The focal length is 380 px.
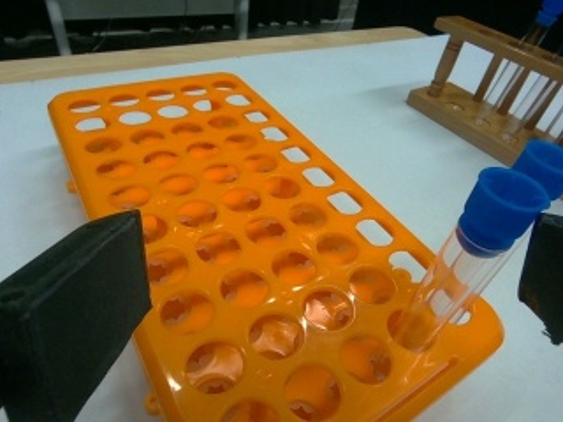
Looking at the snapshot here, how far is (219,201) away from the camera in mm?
178

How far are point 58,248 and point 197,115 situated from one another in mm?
177

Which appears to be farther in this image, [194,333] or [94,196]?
[94,196]

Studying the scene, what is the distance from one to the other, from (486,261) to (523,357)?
0.427ft

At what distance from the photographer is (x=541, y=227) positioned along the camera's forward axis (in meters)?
0.08

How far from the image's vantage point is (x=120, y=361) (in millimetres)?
168

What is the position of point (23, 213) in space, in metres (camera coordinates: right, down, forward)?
(-0.148, 0.002, 0.224)

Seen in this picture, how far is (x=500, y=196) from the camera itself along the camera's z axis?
0.295 ft

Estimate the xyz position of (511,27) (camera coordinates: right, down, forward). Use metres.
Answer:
(0.620, -0.497, 0.998)

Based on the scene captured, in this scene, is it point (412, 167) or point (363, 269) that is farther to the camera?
point (412, 167)

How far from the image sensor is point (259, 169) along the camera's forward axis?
0.670ft

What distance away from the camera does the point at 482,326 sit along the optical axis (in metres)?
0.14

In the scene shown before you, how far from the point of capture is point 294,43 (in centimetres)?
54.4

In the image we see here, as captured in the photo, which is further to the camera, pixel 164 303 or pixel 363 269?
pixel 363 269

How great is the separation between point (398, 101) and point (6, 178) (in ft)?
1.13

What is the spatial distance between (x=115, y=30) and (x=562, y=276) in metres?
2.29

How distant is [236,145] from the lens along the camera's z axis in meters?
0.22

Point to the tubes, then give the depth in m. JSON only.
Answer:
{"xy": [468, 255], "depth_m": 0.100}
